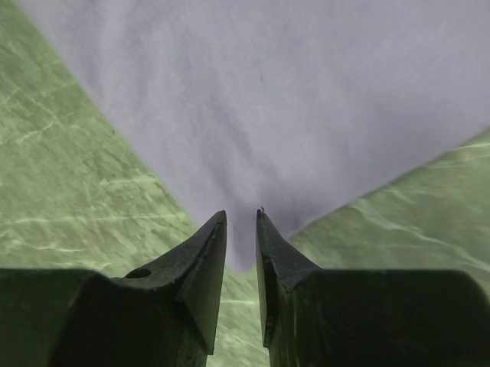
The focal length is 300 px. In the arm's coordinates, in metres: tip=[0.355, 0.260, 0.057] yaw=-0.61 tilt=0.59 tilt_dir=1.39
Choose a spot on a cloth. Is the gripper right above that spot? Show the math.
Cloth: at (288, 107)
Going straight down, the gripper lands at: (260, 191)
Gap right in the picture ≈ 0.016 m
Gap up in the picture ≈ 0.051 m
Picture right, in the arm's axes = (cos(yaw), sin(yaw)) = (cos(-0.61), sin(-0.61)) = (0.820, -0.573)
Picture up, in the arm's axes = (-sin(yaw), cos(yaw)) = (0.573, 0.820)
Move = gap right × picture right + gap up × picture up = 0.016 × (0.820, -0.573) + 0.051 × (0.573, 0.820) = (0.042, 0.033) m
New position = tip + move = (0.355, 0.260) + (0.042, 0.033) = (0.397, 0.293) m
Length of the move = √(0.042² + 0.033²) = 0.053 m
Lined up (within 0.02 m)? 0.053 ≥ 0.02, so no
